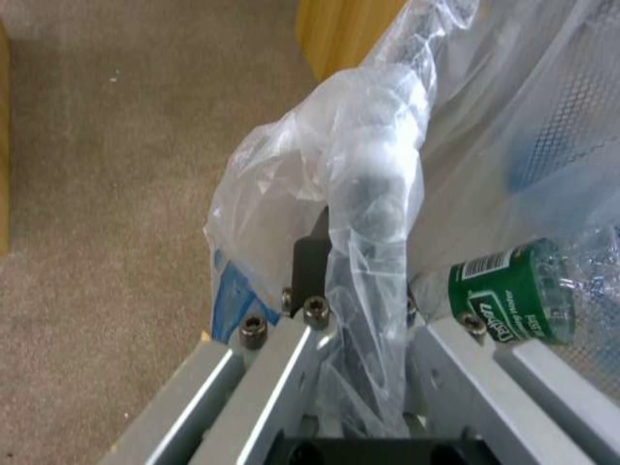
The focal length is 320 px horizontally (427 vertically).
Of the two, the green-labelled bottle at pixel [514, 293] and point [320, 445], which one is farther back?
green-labelled bottle at pixel [514, 293]
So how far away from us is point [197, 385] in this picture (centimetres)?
7
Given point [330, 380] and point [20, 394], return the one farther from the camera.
point [20, 394]
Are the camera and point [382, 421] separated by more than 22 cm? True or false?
False.
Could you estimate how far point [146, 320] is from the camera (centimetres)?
48
